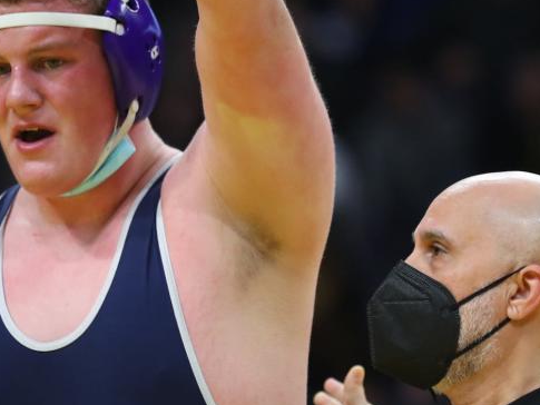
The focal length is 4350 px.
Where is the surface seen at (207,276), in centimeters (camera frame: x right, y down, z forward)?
(-9, 11, 656)

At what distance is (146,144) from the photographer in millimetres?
7014

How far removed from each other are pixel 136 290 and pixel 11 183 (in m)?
15.3

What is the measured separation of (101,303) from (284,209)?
1.04 feet

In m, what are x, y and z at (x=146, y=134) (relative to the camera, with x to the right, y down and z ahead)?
(-0.20, -0.11, 7.05)

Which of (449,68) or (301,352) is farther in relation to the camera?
(449,68)

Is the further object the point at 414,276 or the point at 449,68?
the point at 449,68

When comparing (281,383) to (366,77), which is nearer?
(281,383)

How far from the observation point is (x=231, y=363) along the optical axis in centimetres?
649

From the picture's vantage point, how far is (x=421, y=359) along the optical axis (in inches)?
255

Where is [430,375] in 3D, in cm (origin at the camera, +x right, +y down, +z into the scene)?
(24, 26, 650)

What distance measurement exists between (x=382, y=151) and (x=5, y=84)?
14722mm

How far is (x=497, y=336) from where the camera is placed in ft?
21.1

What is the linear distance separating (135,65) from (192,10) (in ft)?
55.8

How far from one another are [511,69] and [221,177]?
15378 millimetres

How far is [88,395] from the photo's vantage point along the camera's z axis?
6.46 meters

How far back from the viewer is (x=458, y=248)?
649 centimetres

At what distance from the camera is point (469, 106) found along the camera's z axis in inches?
840

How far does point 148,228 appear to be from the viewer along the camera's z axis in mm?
6720

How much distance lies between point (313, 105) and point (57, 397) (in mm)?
591

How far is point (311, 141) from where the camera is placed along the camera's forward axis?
6.39 m
